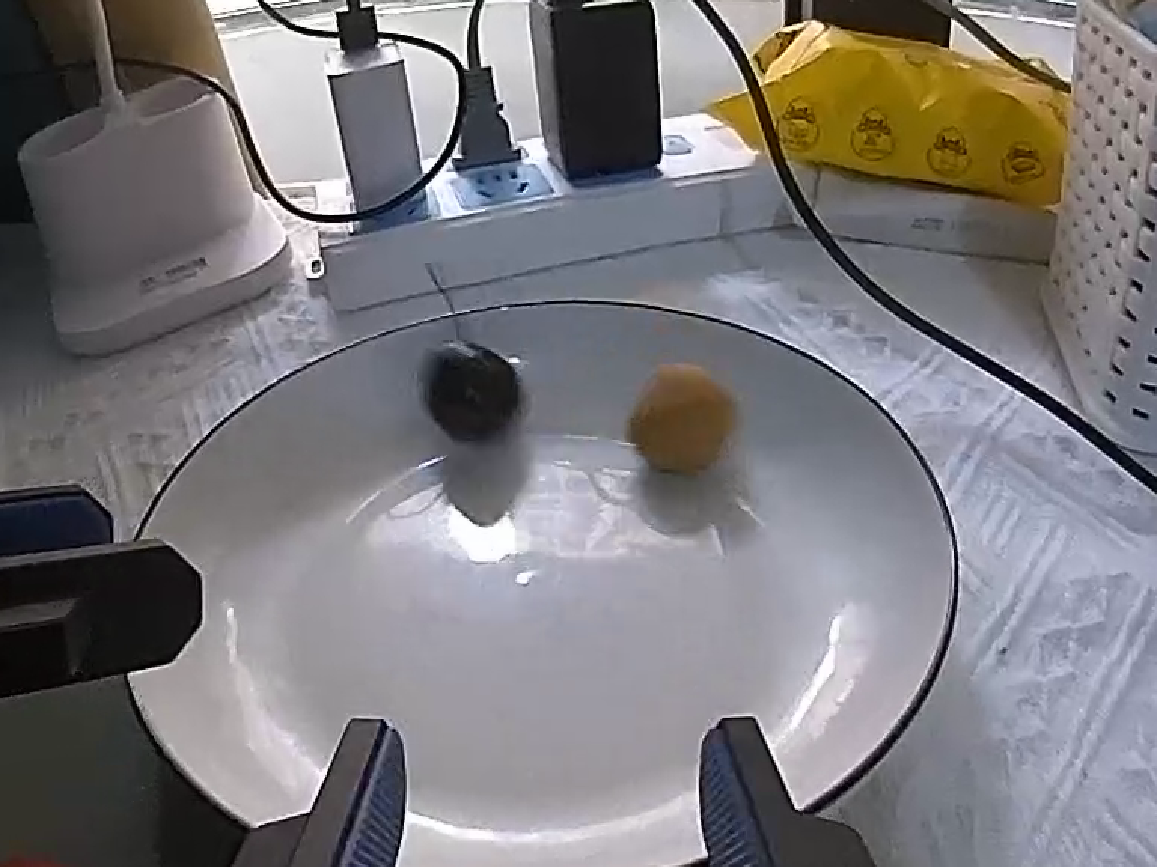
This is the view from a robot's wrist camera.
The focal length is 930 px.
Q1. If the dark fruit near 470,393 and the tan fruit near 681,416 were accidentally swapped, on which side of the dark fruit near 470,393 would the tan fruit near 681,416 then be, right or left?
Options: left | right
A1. left

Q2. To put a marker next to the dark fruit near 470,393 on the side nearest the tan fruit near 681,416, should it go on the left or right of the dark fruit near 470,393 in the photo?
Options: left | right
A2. right

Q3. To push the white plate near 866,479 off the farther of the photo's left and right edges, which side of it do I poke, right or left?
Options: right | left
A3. right

